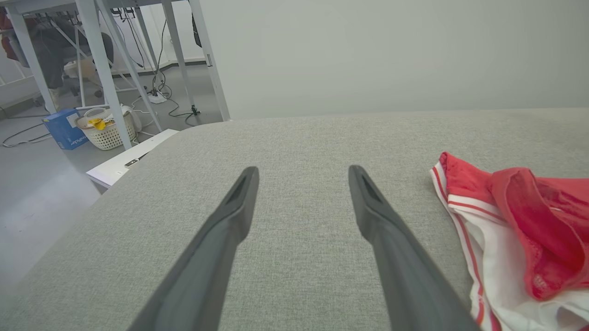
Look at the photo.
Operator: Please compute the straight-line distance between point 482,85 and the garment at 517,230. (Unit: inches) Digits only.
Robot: 22
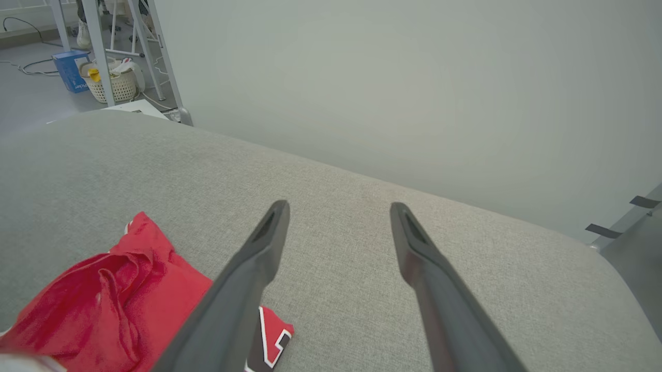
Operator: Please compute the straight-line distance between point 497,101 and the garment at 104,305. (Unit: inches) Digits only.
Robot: 22
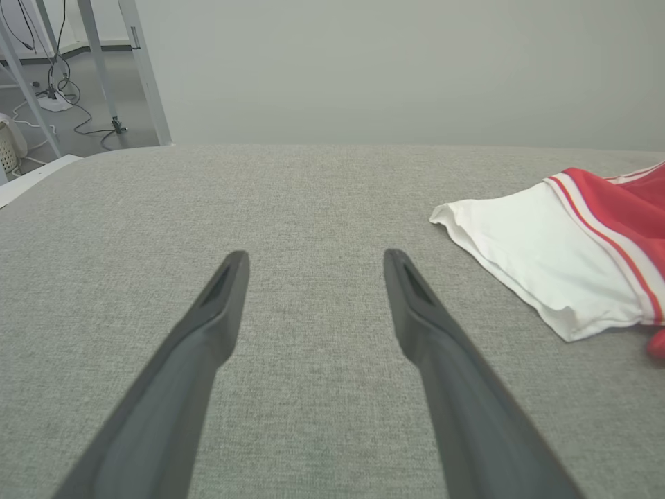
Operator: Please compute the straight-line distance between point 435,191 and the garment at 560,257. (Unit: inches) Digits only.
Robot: 4
